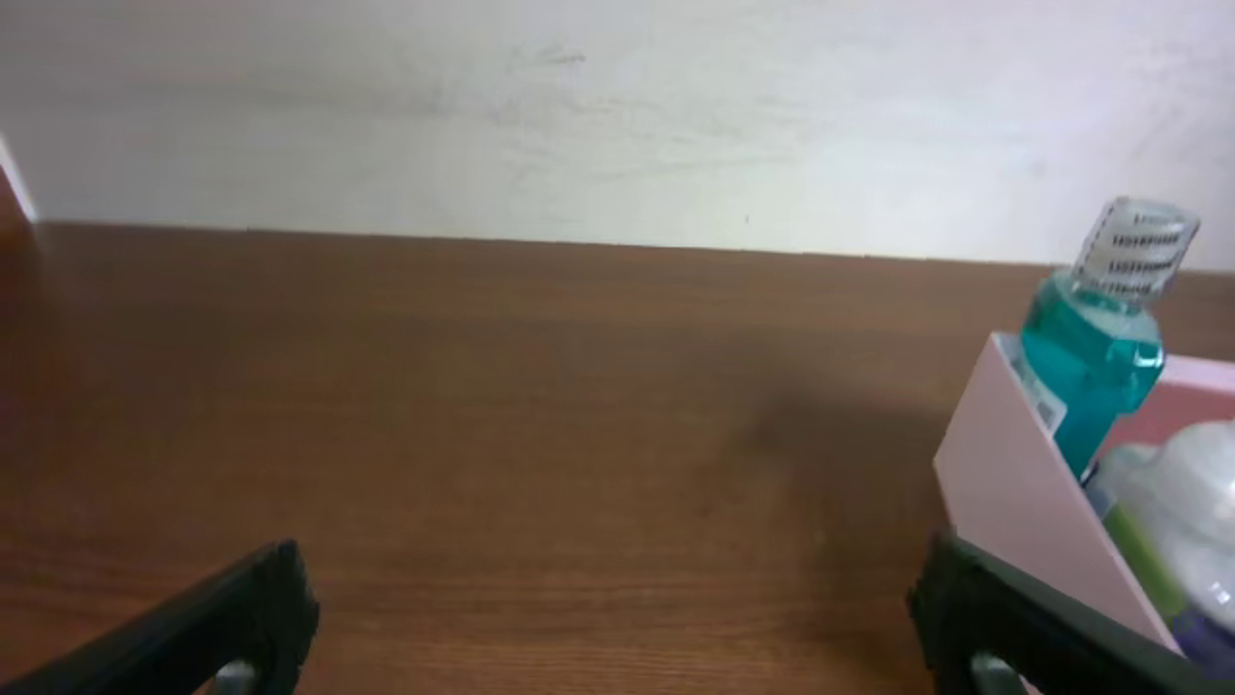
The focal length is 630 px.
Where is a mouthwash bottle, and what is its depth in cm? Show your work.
Position in the image: (1095, 352)
Opposite edges: (1055, 439), (1153, 201)
Apparent size = √((1153 − 1055)² + (439 − 201)²) = 257 px
True size ≈ 10.4 cm
Depth = focal length × true size ÷ apparent size = 630 × 10.4 ÷ 257 = 25.5 cm
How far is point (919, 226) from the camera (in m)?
0.623
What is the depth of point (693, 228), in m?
0.626
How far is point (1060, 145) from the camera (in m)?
0.579
